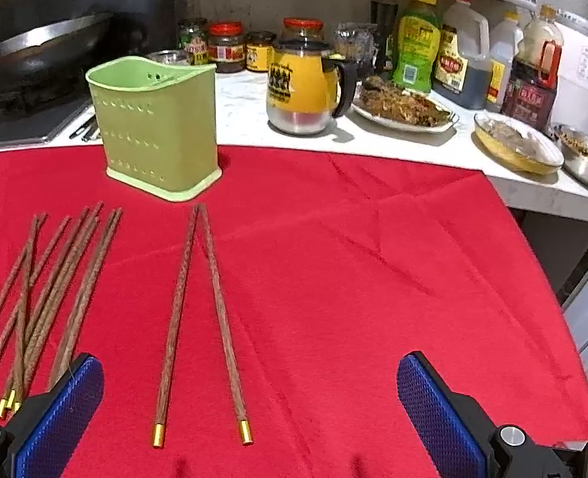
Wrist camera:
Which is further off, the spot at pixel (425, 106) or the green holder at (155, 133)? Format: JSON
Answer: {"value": "spot at pixel (425, 106)"}
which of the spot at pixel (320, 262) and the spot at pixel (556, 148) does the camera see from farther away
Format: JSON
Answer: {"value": "spot at pixel (556, 148)"}
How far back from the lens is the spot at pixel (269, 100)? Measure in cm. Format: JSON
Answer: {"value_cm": 51.3}
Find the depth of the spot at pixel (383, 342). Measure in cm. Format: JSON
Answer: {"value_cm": 27.6}
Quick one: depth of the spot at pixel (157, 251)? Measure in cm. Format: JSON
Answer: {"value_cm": 32.9}
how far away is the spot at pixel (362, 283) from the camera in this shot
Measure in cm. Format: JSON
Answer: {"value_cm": 32.0}
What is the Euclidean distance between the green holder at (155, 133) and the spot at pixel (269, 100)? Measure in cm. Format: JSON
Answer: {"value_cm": 22.3}
